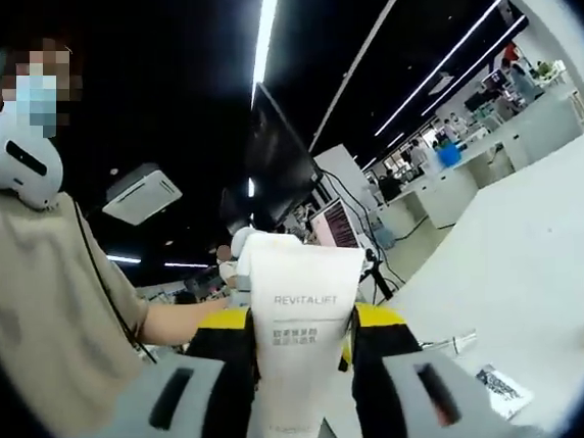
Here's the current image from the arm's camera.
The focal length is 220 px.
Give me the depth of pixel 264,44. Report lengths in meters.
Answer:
1.343 meters
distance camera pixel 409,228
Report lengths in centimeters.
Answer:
339.8 centimeters
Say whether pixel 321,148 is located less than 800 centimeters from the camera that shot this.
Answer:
Yes
